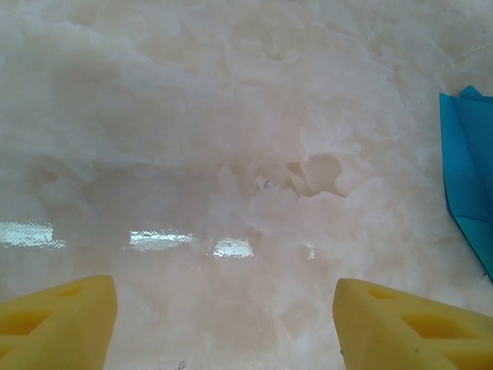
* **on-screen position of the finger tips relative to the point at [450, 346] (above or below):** above
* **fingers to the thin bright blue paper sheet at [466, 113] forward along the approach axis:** 0.174 m
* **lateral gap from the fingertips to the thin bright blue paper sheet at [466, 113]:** right 0.184 m
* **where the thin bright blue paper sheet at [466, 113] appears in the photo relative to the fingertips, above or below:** above
